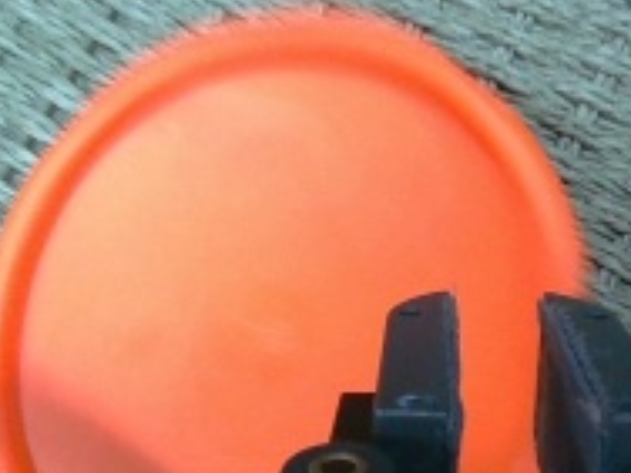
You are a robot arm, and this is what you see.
| the surface at [347, 283] distance from viewpoint | 7 inches |
| point-to-point distance the surface at [347, 283]–the surface at [280, 21] | 3 inches |
| depth reading for the surface at [132, 112] | 8 inches |
| point-to-point distance the surface at [146, 229]–the surface at [565, 145] | 4 inches |
| distance from camera to the surface at [565, 145] | 7 inches |
